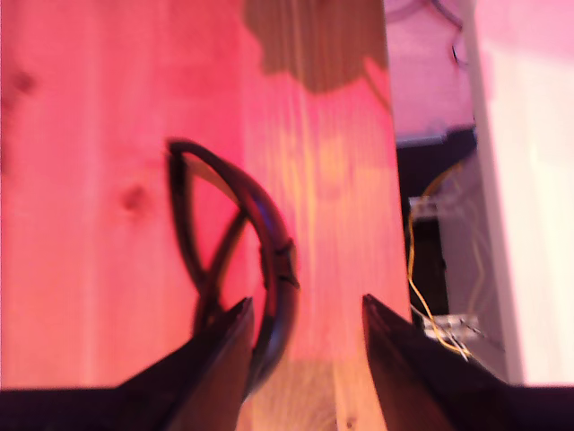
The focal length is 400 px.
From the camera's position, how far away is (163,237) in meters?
0.228

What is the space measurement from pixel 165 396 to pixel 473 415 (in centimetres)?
5.2

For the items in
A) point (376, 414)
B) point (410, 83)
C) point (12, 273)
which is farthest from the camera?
point (410, 83)

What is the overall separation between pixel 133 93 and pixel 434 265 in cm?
68.9

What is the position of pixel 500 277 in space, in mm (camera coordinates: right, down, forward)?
(107, 30, 212)

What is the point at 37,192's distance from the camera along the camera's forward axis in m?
0.237

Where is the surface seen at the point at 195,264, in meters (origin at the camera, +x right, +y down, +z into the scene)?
(-0.054, 0.024, 0.225)

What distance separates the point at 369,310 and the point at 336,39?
17.5 cm

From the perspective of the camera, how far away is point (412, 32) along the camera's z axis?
1020 mm

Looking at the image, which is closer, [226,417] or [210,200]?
[226,417]

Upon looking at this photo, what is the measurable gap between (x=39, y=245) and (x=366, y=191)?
188mm

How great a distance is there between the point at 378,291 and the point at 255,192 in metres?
0.085

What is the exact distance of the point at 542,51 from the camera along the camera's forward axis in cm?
21.8

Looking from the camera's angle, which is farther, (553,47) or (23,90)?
(23,90)

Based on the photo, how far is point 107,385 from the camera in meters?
0.221

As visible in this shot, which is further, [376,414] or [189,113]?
[189,113]

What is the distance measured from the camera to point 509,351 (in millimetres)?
208

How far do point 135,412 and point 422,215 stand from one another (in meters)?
0.803

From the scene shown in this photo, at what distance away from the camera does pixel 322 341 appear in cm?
21.5

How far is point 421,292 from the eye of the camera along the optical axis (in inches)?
31.38

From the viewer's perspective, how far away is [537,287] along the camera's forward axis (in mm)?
203

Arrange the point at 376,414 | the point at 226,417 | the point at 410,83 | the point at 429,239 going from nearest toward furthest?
the point at 226,417, the point at 376,414, the point at 429,239, the point at 410,83

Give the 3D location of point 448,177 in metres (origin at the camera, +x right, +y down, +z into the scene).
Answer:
(0.294, -0.081, 0.768)
